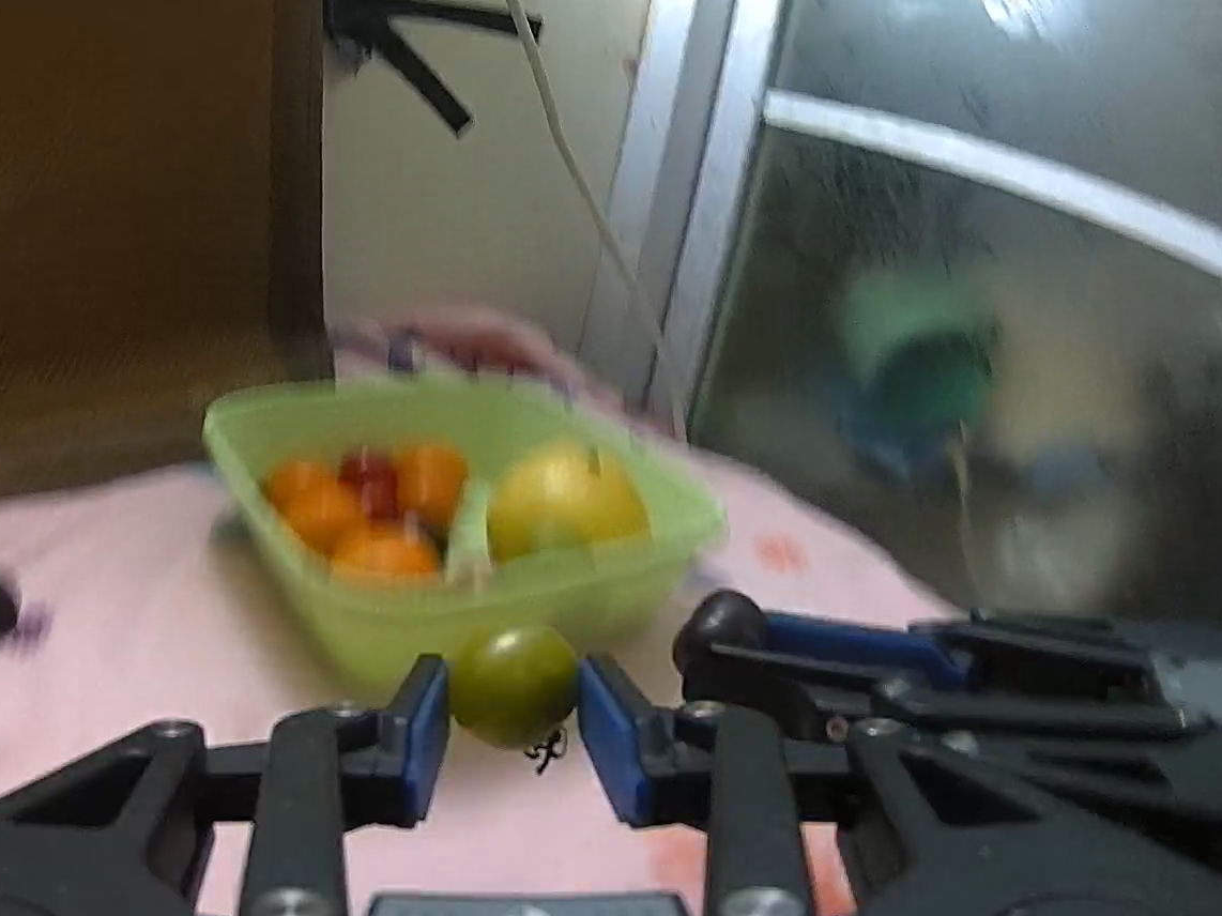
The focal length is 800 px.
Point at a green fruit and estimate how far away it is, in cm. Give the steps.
Position in the image: (515, 684)
Edges: (513, 628), (513, 749)
Size in the image = 749 − 628 = 121 px
Physical size ≈ 2.3 cm
Distance = focal length × physical size ÷ size in the image = 800 × 2.3 ÷ 121 = 15.2 cm
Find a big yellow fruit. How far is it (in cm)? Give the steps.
Position in the image: (566, 500)
Edges: (486, 511), (634, 482)
Size in the image = √((634 − 486)² + (511 − 482)²) = 151 px
Physical size ≈ 5.9 cm
Distance = focal length × physical size ÷ size in the image = 800 × 5.9 ÷ 151 = 31.3 cm
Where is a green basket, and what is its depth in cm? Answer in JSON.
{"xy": [614, 582], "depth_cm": 27.0}
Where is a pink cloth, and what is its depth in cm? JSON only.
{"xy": [101, 695], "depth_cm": 22.6}
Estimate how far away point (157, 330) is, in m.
0.412
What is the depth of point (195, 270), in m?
0.413
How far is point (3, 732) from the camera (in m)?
0.199
